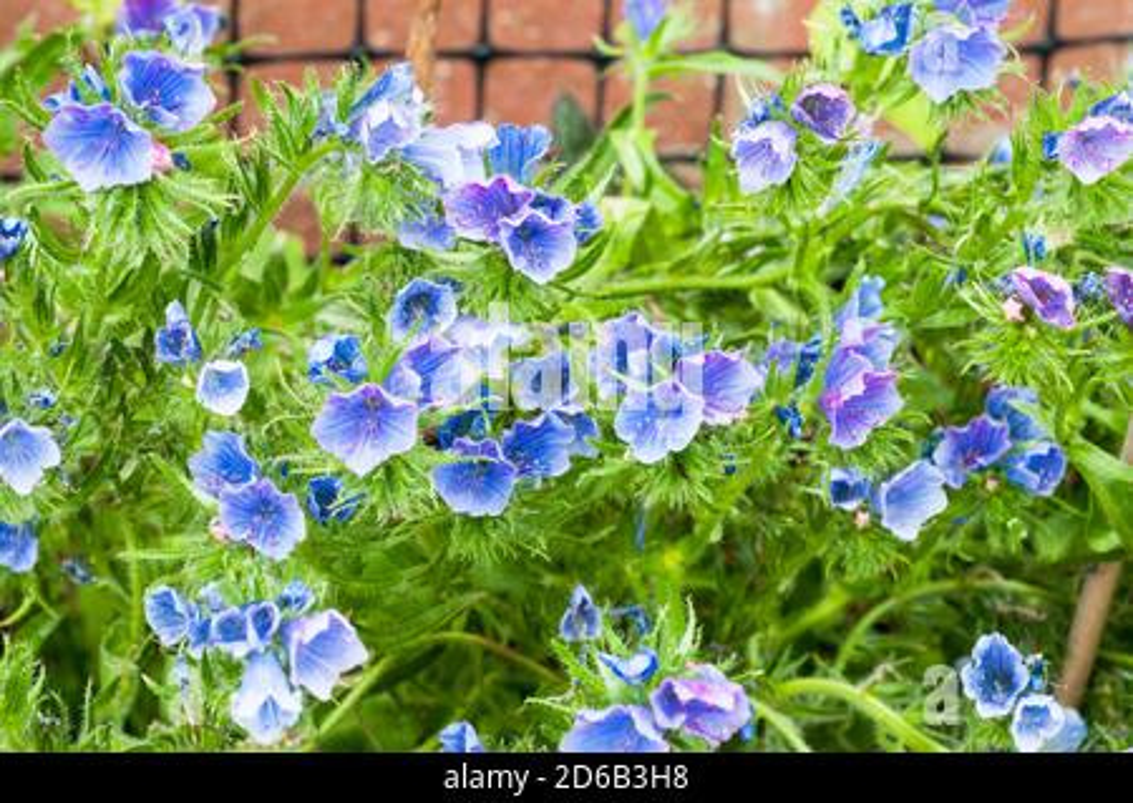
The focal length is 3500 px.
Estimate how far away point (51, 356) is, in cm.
99.0
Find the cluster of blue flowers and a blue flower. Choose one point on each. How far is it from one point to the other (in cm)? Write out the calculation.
Cluster of blue flowers: at (960, 464), depth ≈ 103.8 cm
Blue flower: at (615, 731), depth ≈ 88.6 cm
Difference across the image ≈ 12.3 cm
Depth difference = 103.8 - 88.6 = 15.2 cm
Total distance = √(difference across the image² + depth difference²) = √(12.3² + 15.2²) = 19.6 cm
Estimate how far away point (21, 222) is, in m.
0.973
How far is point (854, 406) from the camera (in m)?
0.971
